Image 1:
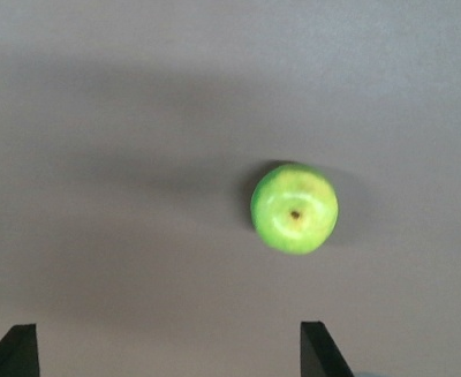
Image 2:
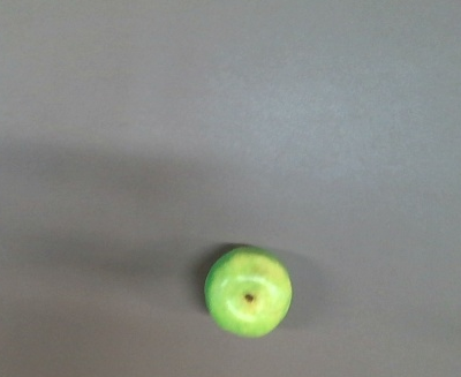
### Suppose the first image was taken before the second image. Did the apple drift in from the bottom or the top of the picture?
The top

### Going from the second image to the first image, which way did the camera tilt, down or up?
Down

